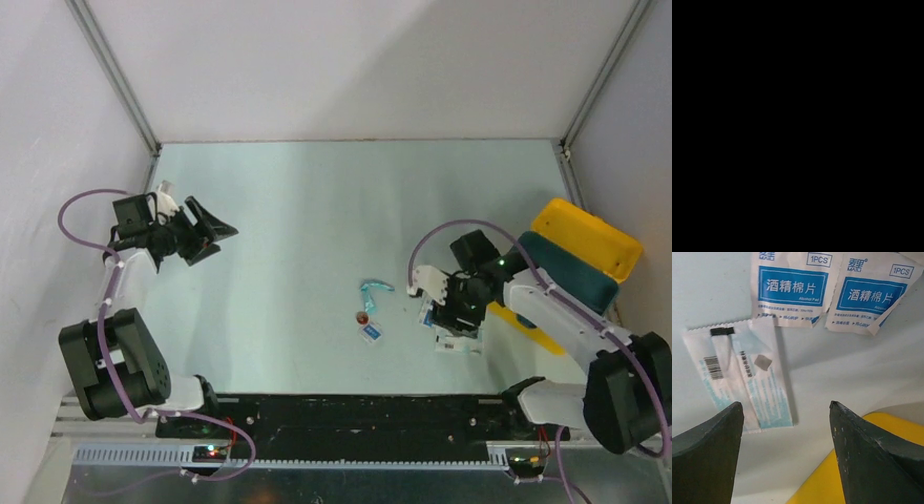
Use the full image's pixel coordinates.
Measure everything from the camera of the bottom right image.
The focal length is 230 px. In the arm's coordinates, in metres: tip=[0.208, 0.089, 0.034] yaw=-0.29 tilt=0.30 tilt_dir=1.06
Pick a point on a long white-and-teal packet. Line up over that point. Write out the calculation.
Long white-and-teal packet: pixel (738, 375)
Spot straight below the gripper: (783, 381)
Gap right in the image ≈ -0.034 m
Gap up in the image ≈ 0.006 m
Image right, in the arm's axes = (cos(yaw), sin(yaw)) = (cos(-0.29), sin(-0.29)) = (0.958, -0.286)
Image up, in the arm's axes = (-sin(yaw), cos(yaw)) = (0.286, 0.958)
Move = gap right × image right + gap up × image up = -0.034 × (0.958, -0.286) + 0.006 × (0.286, 0.958) = (-0.031, 0.015) m
Target = tip + move = (0.208, 0.089) + (-0.031, 0.015) = (0.177, 0.104) m
Distance to move = √((-0.031)² + 0.015²) = 0.034 m
Lined up to begin with (within 0.02 m)? 0.034 ≥ 0.02, so no
